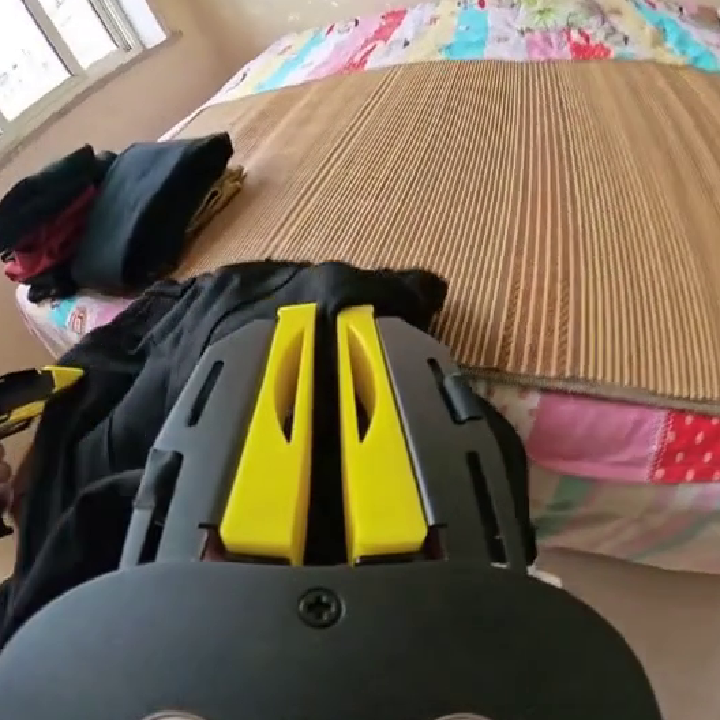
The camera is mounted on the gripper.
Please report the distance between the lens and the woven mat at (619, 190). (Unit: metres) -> 0.428 metres
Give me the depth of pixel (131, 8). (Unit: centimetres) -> 118.4 centimetres
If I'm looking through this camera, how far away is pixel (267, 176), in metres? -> 0.686 metres
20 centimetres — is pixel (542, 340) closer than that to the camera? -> No
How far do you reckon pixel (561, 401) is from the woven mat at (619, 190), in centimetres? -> 33.5 centimetres
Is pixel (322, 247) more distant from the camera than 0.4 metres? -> Yes
